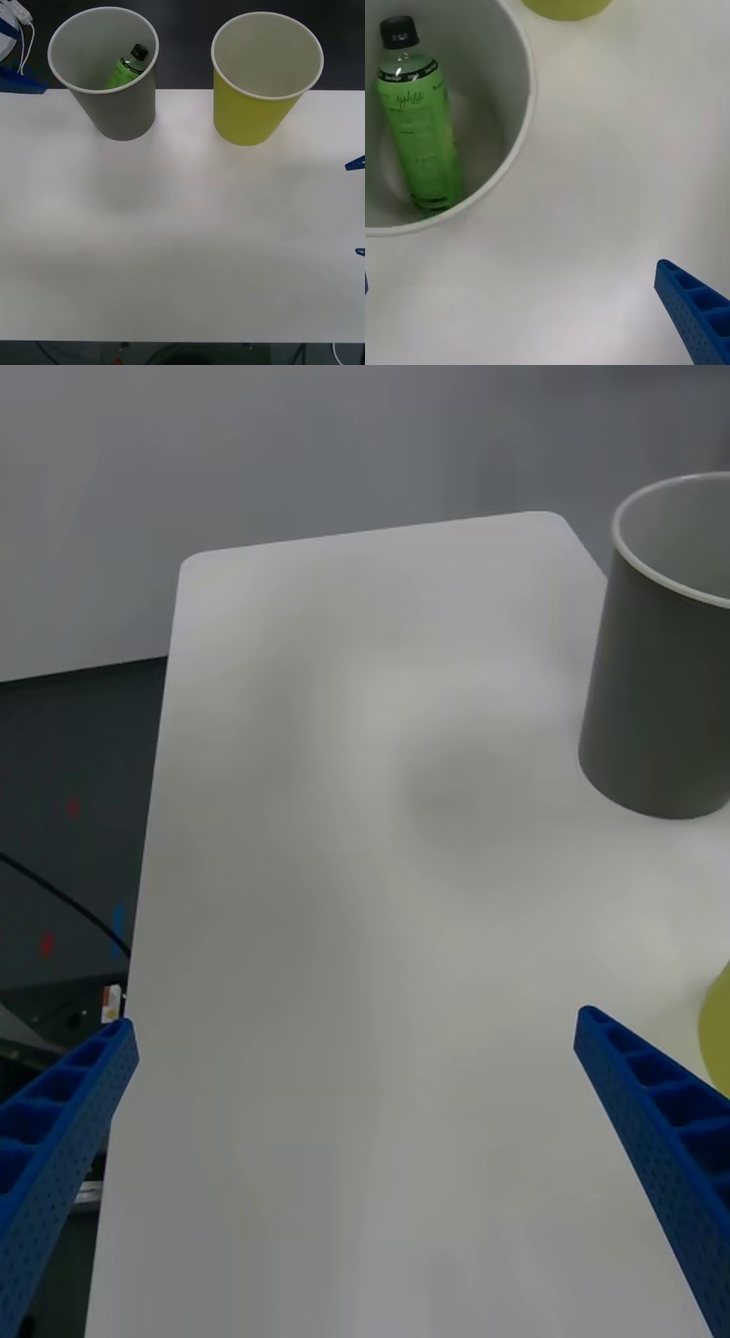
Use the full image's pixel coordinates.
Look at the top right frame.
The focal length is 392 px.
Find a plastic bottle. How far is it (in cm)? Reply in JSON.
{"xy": [419, 134], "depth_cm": 36.9}
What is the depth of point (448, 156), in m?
0.398
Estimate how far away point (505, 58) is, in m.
0.329
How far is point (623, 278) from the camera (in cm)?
46.1
